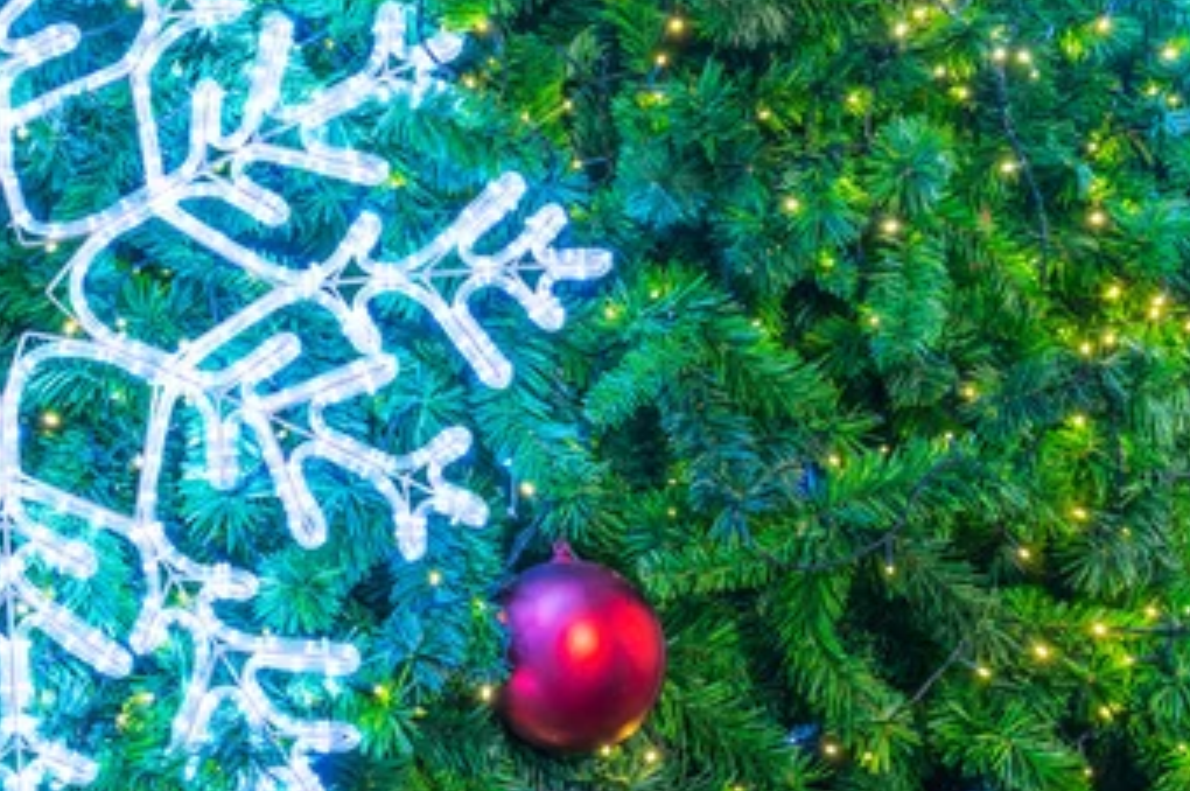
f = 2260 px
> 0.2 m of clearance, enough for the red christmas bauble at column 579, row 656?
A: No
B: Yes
B
